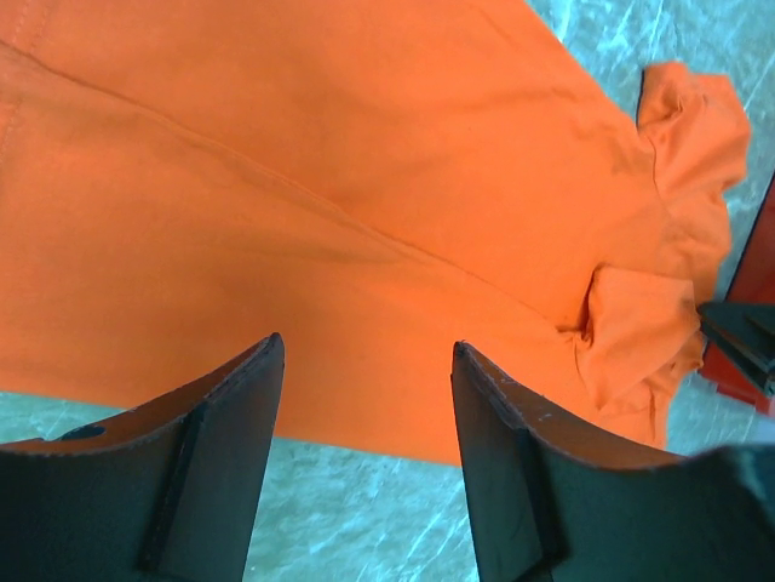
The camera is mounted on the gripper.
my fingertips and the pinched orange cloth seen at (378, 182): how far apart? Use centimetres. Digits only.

15.0

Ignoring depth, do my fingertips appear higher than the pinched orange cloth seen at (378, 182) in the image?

no

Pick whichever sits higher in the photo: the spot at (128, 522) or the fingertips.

the fingertips

